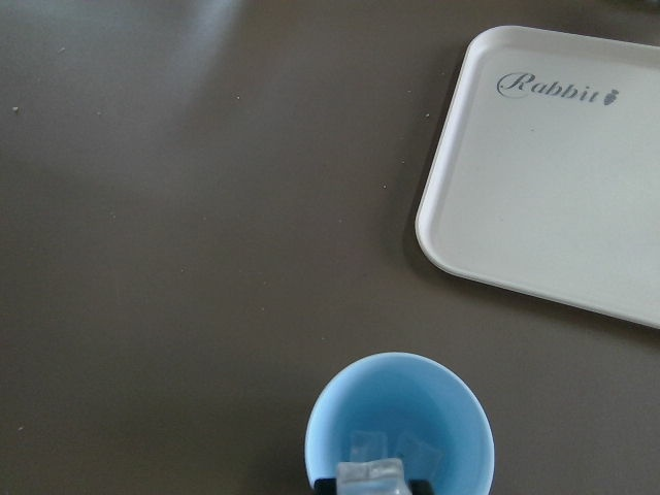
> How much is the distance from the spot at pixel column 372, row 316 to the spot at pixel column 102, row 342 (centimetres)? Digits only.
17.9
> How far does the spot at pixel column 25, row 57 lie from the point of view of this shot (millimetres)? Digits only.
443
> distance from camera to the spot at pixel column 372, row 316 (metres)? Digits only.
0.304
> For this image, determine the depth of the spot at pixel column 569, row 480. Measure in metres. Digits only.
0.255
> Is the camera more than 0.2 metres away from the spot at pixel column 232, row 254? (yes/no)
yes
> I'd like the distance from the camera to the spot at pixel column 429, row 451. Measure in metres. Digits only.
0.253
